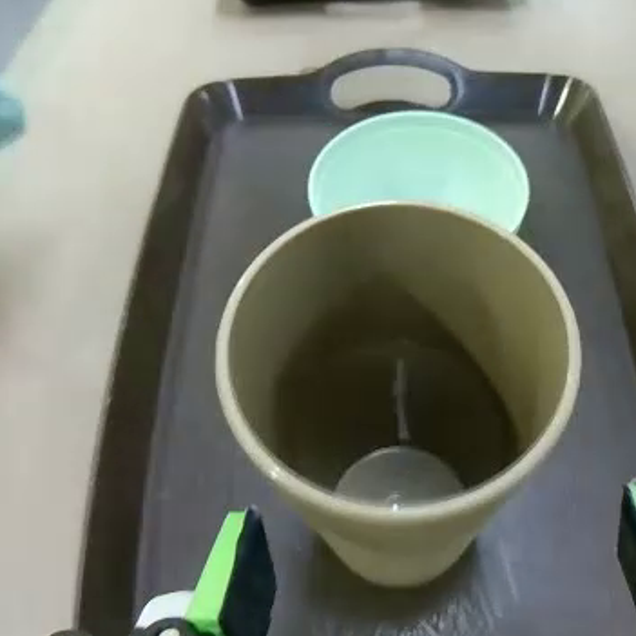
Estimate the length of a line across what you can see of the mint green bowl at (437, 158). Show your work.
Real size ≈ 11.1 cm
Edge pixels: (317, 158), (525, 175)
Apparent size = sqrt((525 - 317)^2 + (175 - 158)^2) = 209 px
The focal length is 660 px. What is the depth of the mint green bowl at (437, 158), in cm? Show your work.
Distance from the camera = focal length * real size / apparent size = 660 * 11.1 / 209 = 35.1 cm
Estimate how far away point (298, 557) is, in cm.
27.3
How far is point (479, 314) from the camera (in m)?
0.207
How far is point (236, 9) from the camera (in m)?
0.547
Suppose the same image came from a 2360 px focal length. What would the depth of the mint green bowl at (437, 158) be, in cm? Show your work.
Distance from the camera = focal length * real size / apparent size = 2360 * 11.1 / 209 = 125.3 cm
